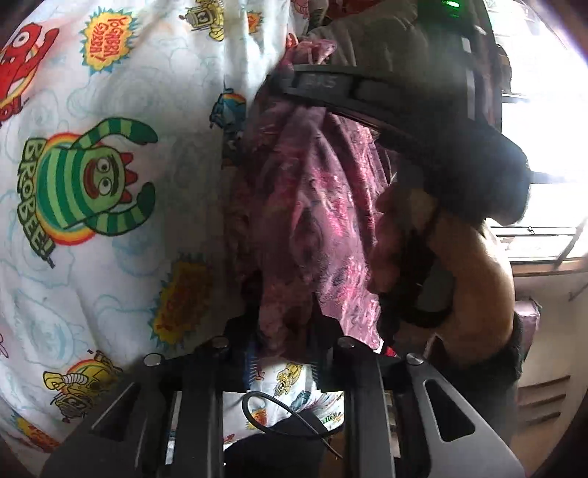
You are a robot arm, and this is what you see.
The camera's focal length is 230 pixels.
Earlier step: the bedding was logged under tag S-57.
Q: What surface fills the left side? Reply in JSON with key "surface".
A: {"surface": "white fabric with cartoon prints"}
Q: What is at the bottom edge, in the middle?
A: It is a pair of black gripper fingers.
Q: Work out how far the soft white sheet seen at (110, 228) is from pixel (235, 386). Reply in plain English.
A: 0.083 m
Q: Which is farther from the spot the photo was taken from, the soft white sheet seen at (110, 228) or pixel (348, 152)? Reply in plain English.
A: Pixel (348, 152) is farther.
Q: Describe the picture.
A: A hand holds a dark device beside a crumpled pinkish-red patterned cloth and a white fabric printed with colorful cartoon characters, with black gripper fingers in the foreground.
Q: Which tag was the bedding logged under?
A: The bedding was logged under tag S-57.
